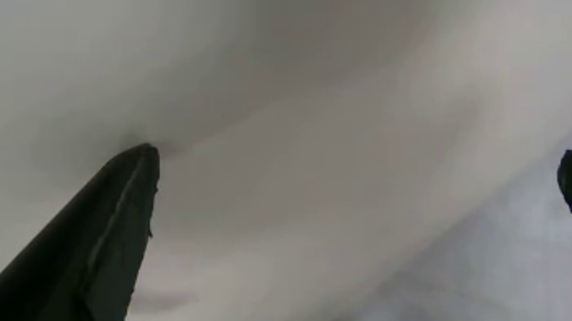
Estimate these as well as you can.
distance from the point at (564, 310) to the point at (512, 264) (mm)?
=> 80 mm
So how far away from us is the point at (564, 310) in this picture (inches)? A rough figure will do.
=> 24 in
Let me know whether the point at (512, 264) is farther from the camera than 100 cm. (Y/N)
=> N
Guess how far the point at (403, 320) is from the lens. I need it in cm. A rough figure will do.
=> 68 cm
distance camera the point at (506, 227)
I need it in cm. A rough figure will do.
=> 67 cm
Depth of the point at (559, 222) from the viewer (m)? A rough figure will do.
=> 0.65 m
